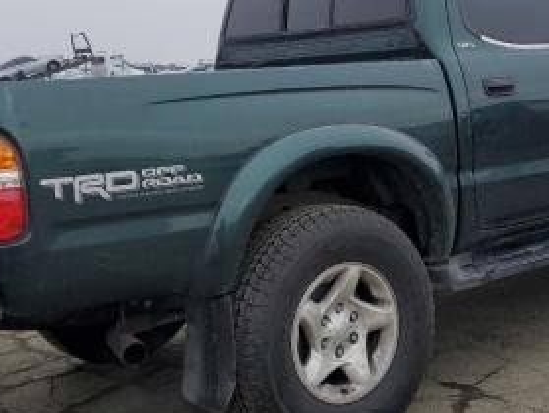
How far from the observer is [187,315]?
2.96m

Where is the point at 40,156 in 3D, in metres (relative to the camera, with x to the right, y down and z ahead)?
(-0.64, -0.14, 2.53)

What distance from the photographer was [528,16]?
3820 millimetres

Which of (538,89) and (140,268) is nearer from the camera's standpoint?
(140,268)

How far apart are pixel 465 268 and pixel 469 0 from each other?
3.52ft

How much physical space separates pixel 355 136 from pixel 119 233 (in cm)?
88

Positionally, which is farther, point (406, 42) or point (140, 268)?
point (406, 42)

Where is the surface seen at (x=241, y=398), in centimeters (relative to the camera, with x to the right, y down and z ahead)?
(-10, 60, 292)

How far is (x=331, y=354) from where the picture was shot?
10.1 ft

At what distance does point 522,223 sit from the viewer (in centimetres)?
372

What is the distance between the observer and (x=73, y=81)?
8.50 feet

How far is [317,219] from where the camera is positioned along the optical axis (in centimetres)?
304

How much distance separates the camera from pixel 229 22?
4644 millimetres

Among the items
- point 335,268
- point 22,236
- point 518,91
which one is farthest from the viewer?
point 518,91

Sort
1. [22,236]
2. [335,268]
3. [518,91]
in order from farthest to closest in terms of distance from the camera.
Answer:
[518,91]
[335,268]
[22,236]

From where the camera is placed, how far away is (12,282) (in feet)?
8.43

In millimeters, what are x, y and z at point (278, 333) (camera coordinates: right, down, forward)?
(14, 392, 2889)

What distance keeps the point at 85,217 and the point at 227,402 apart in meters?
0.73

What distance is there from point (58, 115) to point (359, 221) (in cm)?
107

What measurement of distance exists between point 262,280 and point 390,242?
507mm

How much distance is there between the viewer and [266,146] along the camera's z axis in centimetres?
293

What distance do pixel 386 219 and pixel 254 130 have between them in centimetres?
63

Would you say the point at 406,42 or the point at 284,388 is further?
the point at 406,42
